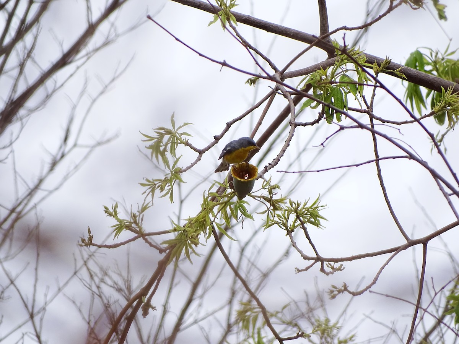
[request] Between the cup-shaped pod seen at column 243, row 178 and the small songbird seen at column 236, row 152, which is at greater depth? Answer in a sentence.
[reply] The small songbird is farther.
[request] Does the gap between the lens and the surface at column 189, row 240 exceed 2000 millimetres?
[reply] nope
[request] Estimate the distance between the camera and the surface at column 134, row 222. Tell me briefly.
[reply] 1141 millimetres or so.
